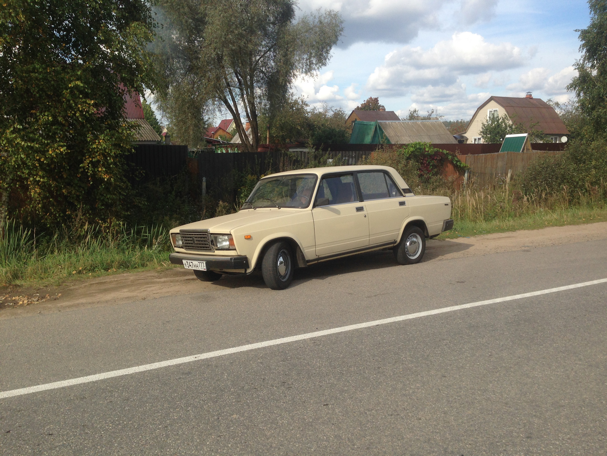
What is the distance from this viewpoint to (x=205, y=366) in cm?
431

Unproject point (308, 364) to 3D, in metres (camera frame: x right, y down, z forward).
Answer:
(0.04, 1.12, 4.29)

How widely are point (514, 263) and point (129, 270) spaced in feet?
20.6

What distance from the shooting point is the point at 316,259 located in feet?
24.2

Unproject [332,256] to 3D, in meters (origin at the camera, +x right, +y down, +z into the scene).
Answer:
(0.42, 0.41, 7.55)

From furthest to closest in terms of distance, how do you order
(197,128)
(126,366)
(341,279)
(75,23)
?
(197,128) > (75,23) > (341,279) > (126,366)

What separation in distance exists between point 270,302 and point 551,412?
3.51 meters

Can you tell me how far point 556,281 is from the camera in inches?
278

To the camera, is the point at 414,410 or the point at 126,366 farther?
the point at 126,366

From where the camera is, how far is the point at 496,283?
278 inches

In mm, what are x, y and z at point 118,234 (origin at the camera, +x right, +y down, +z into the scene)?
(-3481, 122, 9766)

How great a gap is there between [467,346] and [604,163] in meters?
13.9

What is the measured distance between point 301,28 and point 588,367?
70.2ft

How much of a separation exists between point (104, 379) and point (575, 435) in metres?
3.37

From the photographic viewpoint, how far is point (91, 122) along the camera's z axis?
29.3 feet

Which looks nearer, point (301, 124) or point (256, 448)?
point (256, 448)

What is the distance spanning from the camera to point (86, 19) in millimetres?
9172

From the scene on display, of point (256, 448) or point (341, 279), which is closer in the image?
point (256, 448)

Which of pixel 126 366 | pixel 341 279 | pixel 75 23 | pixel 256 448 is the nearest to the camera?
pixel 256 448

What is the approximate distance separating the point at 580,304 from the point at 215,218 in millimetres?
4950

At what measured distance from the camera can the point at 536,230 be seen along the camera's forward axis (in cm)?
1245

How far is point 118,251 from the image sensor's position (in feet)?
29.8

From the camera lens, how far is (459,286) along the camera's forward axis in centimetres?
691
